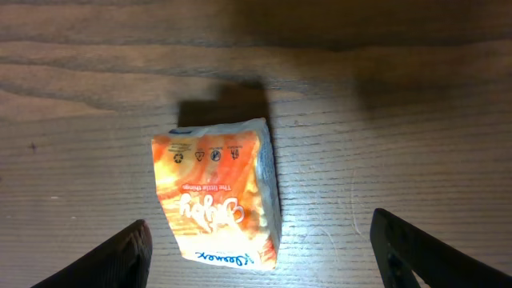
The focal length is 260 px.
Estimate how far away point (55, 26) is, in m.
0.132
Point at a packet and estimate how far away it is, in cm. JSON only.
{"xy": [212, 159], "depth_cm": 11.1}
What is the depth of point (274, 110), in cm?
13.3
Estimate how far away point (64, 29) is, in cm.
13.2
